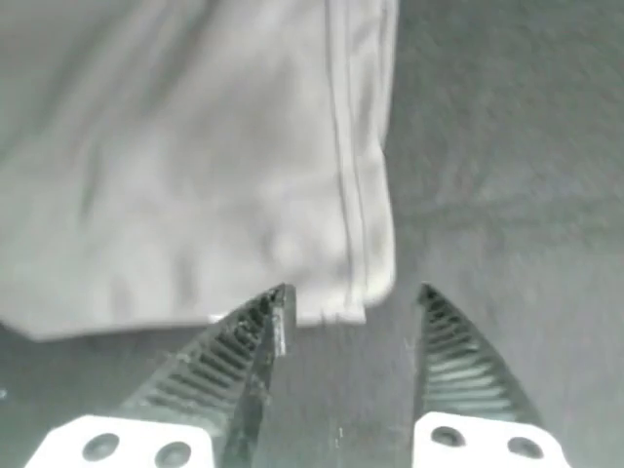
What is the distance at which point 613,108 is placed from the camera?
0.19m

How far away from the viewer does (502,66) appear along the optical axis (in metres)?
0.19

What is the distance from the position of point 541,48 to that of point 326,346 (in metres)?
0.17

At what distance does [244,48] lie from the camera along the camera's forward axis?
0.19 metres

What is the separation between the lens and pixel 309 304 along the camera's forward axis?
0.738 feet

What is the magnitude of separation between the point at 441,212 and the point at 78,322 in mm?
195

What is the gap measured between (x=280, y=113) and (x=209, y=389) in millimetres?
140

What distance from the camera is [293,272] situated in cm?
22.1

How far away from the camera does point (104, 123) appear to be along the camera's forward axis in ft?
0.68

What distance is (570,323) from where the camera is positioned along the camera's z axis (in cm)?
21.9

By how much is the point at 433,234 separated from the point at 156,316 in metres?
0.15

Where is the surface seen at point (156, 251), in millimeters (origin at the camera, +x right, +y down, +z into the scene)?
(-76, 12, 223)

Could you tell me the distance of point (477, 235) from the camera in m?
0.21

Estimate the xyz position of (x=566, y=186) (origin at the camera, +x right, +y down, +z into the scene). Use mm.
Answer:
(118, -19, 202)

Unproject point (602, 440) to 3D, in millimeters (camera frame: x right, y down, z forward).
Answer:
(157, 113, 234)

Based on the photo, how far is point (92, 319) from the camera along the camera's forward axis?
0.23 metres

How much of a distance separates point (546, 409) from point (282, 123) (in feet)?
0.65
